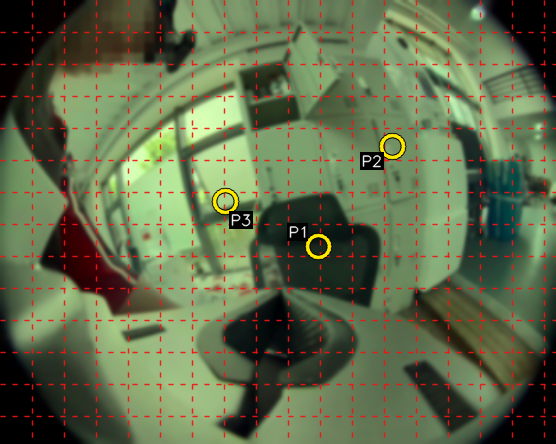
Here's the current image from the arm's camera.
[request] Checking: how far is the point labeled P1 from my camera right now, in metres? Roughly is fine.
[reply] 0.5 m
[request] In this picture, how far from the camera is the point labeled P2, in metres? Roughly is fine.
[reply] 0.5 m
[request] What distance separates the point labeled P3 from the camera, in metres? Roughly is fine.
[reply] 1.4 m
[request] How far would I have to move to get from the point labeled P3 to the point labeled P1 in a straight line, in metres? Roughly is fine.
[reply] 1.3 m
